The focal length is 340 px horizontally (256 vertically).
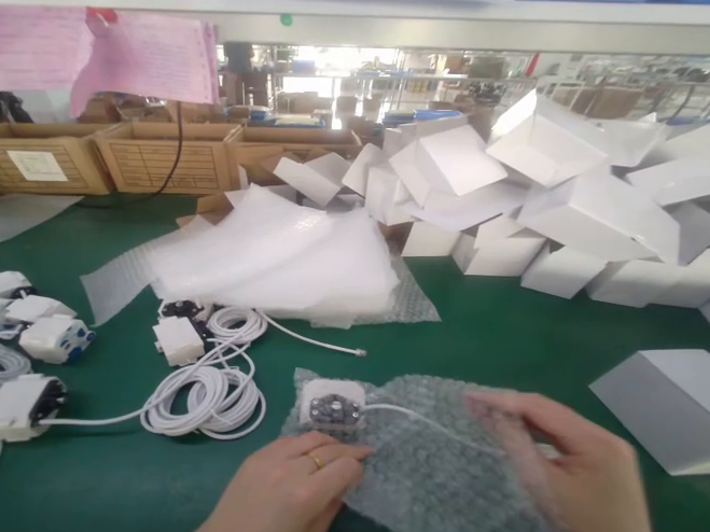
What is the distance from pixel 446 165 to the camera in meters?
0.442

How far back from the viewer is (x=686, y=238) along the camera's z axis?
0.563 m

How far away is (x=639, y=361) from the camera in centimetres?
39.3

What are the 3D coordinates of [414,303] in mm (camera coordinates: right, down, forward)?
(87, 74, 543)

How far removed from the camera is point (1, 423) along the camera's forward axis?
0.277m

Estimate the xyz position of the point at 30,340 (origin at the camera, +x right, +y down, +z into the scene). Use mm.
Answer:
(-366, 112, 346)

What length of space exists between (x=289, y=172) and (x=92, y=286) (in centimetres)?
43.5

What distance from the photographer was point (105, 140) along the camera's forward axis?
2.382ft

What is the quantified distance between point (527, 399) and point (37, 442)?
459mm

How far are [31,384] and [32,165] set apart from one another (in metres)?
0.743

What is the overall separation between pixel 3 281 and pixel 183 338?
291 mm

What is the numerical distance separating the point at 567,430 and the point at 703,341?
0.511 metres

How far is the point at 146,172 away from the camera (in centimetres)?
79.5

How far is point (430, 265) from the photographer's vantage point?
0.663 m

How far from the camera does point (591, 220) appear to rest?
17.64 inches

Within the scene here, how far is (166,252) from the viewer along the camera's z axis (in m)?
0.479

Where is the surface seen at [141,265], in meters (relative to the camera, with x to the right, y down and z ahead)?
(-0.312, 0.000, 0.464)
